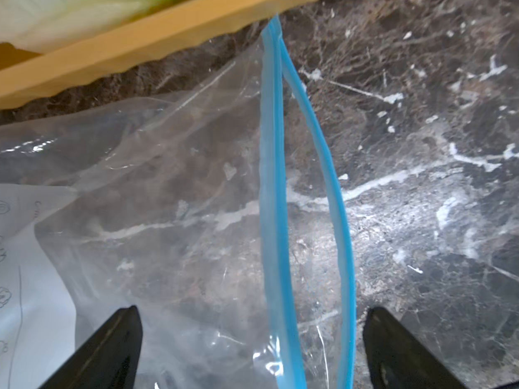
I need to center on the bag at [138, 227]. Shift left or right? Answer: Confirmed: left.
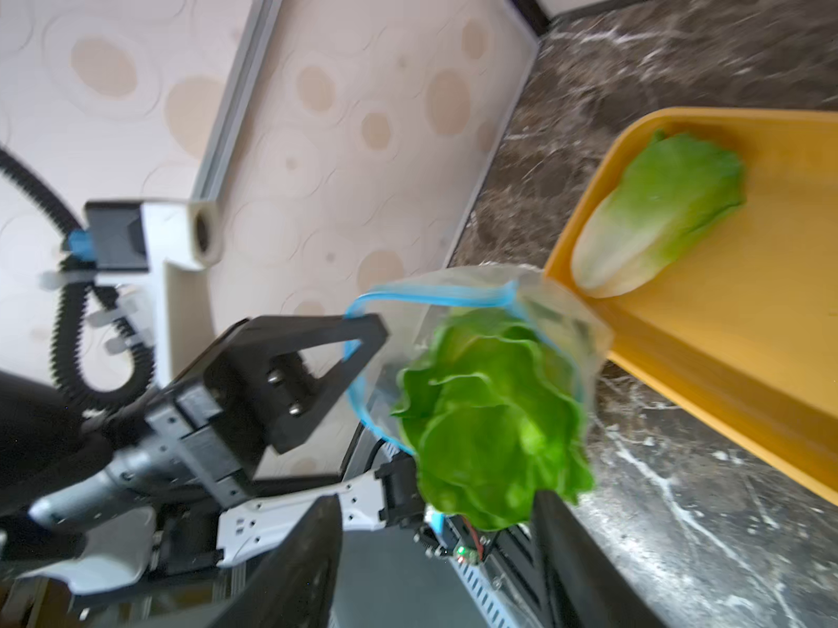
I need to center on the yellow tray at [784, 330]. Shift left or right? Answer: Confirmed: right.
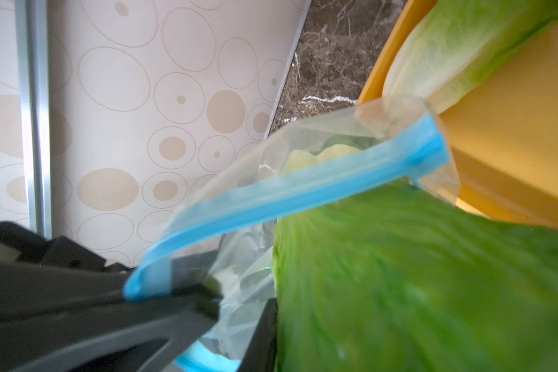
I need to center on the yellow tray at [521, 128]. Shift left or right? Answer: Confirmed: right.
